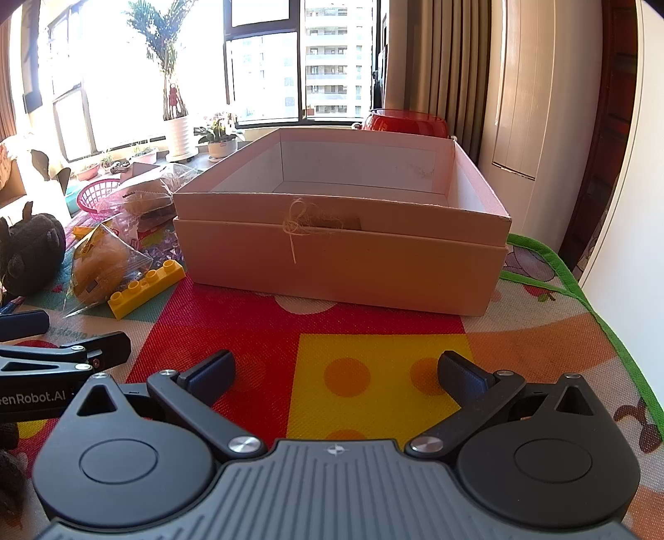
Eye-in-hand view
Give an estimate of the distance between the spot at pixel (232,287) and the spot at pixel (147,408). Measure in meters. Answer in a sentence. I'd say 0.119 meters.
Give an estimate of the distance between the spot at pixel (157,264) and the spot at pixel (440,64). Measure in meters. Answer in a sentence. I'd say 0.961 meters.
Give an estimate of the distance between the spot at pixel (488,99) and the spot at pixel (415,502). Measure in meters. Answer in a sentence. I'd say 0.983 meters.
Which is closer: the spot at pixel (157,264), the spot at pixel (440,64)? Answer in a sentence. The spot at pixel (157,264) is closest.
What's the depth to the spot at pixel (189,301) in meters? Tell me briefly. Estimated at 0.183 meters.
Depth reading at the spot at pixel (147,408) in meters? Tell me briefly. Somewhere near 0.073 meters.
